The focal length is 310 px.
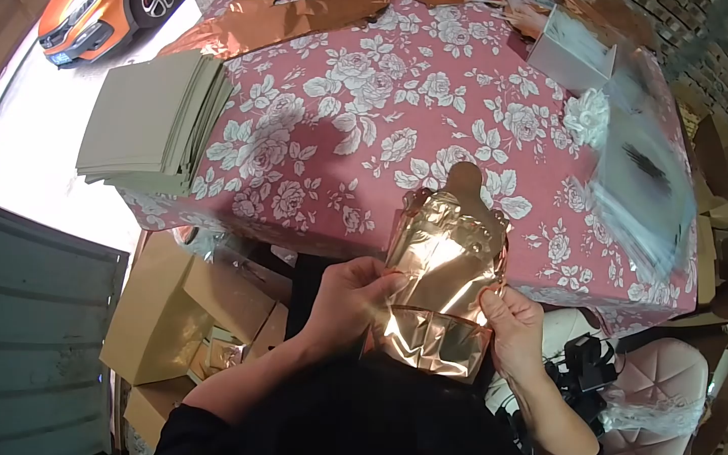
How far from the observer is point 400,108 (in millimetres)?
364

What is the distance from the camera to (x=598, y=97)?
0.325m

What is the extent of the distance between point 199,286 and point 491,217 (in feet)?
2.629

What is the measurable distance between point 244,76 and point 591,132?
500 mm

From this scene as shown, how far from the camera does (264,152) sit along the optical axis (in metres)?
0.354

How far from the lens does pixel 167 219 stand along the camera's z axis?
475 millimetres

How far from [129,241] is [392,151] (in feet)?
5.094

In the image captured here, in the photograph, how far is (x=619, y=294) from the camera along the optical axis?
0.983ft

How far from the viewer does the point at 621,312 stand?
44.6cm

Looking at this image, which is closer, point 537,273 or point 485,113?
point 537,273

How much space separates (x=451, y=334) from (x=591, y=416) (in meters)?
0.632

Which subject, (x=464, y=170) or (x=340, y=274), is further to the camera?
(x=464, y=170)

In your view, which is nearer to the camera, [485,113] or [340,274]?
[340,274]

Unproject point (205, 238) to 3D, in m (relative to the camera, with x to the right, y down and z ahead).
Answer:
(-0.378, 0.028, 0.674)

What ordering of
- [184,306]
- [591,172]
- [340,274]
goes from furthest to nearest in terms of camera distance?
1. [184,306]
2. [591,172]
3. [340,274]

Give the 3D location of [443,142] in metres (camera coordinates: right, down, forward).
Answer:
(0.095, -0.101, 0.353)

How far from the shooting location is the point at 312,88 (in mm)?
373

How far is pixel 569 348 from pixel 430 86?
0.643 metres

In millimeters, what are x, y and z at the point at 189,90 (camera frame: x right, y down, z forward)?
(-214, -166, 309)

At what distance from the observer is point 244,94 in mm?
373

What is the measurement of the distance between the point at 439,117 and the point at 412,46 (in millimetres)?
127

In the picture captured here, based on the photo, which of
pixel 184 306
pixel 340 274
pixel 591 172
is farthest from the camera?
pixel 184 306

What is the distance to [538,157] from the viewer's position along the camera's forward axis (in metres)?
0.345
